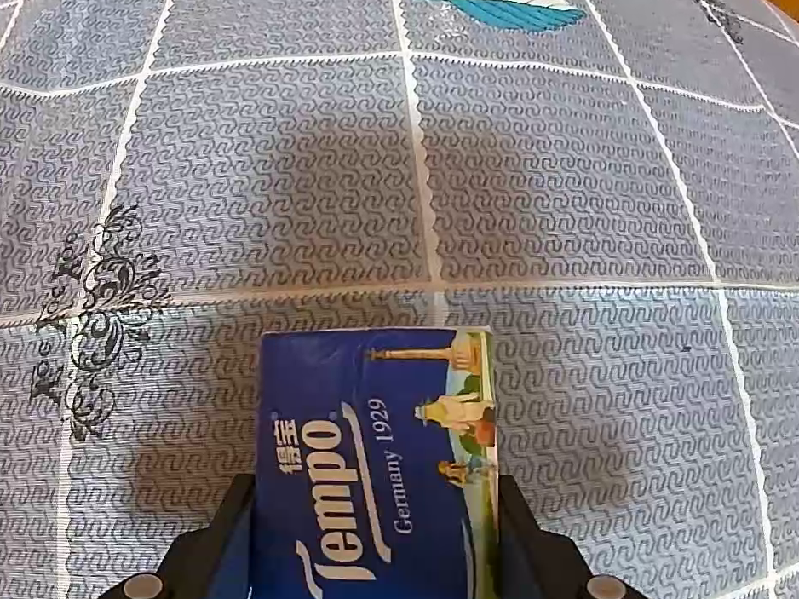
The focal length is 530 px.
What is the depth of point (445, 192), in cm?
16.2
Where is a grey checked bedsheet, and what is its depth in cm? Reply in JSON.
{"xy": [211, 130], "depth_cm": 16.5}
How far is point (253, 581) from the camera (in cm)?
9.8
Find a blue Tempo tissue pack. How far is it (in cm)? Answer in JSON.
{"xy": [376, 434], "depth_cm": 10.6}
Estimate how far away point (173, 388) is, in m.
0.132
